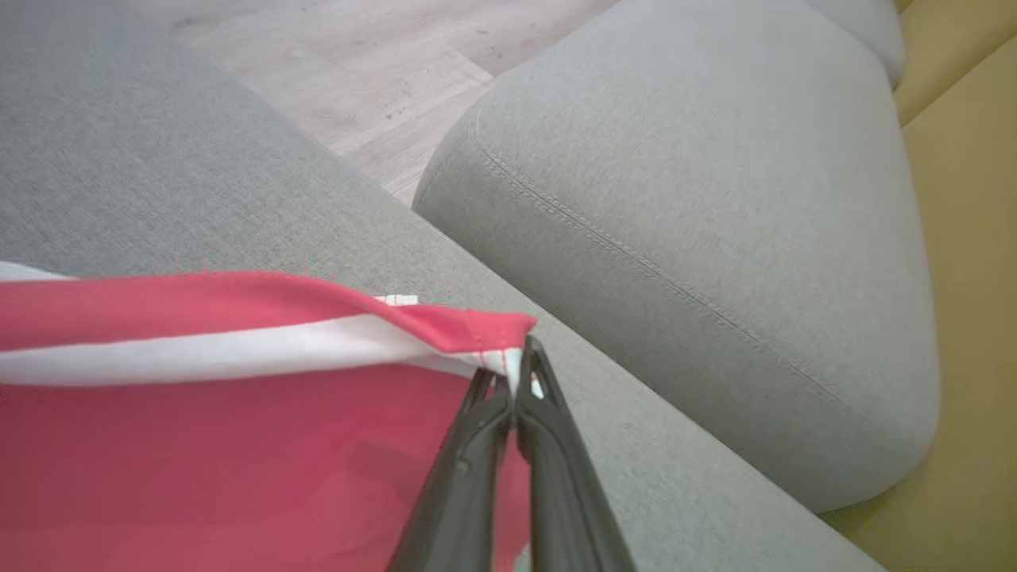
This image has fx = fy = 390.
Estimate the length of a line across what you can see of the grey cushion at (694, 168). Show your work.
True size ~ 51.1 cm
Edge pixels: (542, 54), (936, 351)
Size in pixels = sqrt((936 - 542)**2 + (351 - 54)**2) = 493 px
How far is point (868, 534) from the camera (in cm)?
37.7
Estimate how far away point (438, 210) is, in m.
0.38
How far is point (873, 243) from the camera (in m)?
0.40
